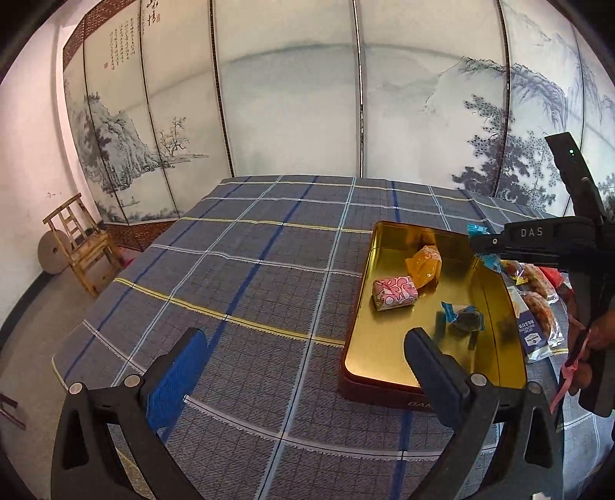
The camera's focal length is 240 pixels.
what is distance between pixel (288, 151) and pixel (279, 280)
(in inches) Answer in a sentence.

Measured in 3D, the distance from pixel (288, 151) to pixel (279, 280) is 23.9 inches.

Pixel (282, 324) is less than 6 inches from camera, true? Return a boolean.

False

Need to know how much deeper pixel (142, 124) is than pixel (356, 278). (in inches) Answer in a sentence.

With pixel (356, 278) set to zero depth, pixel (142, 124) sits at 21.0 inches.

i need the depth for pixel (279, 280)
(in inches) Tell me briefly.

The depth of pixel (279, 280) is 12.4 inches.

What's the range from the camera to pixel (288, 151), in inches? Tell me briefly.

Pixel (288, 151) appears at a camera distance of 30.0 inches.

